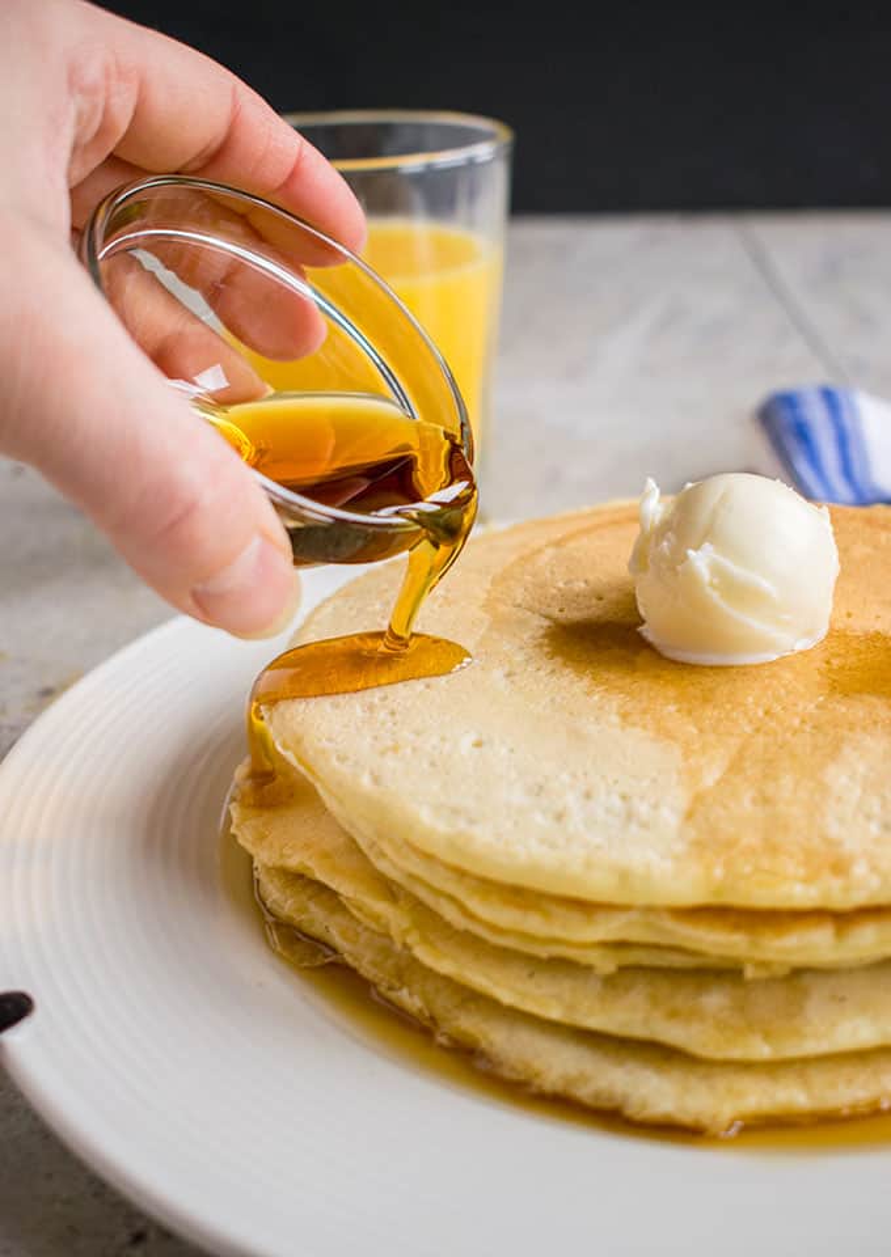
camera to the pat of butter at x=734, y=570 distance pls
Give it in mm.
376 mm
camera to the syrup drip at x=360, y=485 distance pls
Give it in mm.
379 mm
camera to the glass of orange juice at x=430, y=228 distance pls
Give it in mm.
568 mm
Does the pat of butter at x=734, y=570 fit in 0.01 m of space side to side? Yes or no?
no
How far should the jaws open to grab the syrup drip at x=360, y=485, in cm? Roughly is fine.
3 cm
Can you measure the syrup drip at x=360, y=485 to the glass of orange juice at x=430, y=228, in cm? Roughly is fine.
20 cm
